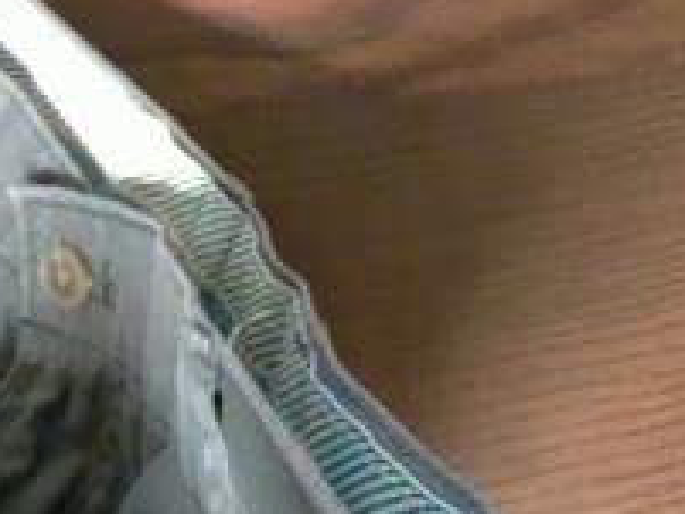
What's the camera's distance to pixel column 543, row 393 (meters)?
0.300 m
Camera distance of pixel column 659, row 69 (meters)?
0.307 m
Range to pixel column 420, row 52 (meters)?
0.309 m
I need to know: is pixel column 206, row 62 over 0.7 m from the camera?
no
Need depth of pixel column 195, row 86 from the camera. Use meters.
0.311 m
